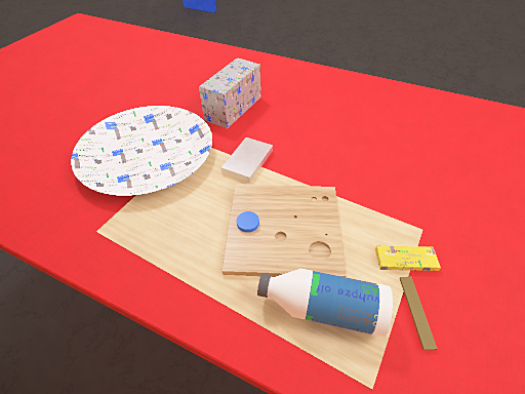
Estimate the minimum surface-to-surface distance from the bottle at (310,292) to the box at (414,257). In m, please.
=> around 0.050 m
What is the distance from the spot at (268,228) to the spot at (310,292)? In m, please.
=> around 0.153 m
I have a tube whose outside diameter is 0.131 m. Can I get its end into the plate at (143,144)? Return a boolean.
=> true
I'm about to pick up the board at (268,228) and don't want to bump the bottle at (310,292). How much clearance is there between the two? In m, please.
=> around 0.012 m
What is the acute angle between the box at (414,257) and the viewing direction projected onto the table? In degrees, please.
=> around 88°
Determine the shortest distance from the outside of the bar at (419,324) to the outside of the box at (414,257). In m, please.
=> around 0.012 m
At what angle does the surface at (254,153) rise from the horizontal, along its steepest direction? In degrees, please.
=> around 0°
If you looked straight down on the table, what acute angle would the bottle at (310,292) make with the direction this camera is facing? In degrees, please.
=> around 76°
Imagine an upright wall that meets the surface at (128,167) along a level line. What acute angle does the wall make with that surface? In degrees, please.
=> around 90°
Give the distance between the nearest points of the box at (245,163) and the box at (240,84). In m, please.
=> around 0.066 m
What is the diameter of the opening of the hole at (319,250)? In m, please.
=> around 0.034 m
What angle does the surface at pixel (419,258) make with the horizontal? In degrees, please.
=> around 0°
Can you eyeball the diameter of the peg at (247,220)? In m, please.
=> around 0.037 m
